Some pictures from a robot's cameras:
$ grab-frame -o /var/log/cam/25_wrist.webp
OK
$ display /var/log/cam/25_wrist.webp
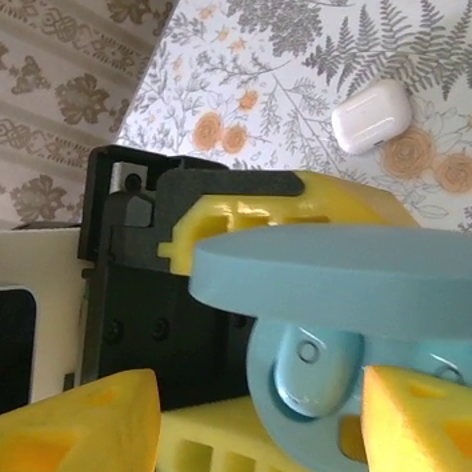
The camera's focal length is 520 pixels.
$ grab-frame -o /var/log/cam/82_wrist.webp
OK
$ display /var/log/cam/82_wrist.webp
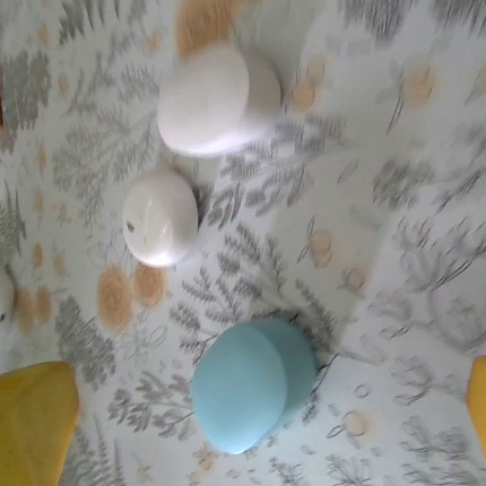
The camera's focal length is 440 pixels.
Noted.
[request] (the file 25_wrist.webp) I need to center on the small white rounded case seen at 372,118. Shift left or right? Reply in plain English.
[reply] My answer: right.
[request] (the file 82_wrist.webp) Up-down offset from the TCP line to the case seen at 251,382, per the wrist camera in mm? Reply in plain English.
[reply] Offset is 54 millimetres down.
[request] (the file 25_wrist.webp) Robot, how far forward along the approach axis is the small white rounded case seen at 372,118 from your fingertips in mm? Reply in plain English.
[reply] Estimated 296 millimetres.
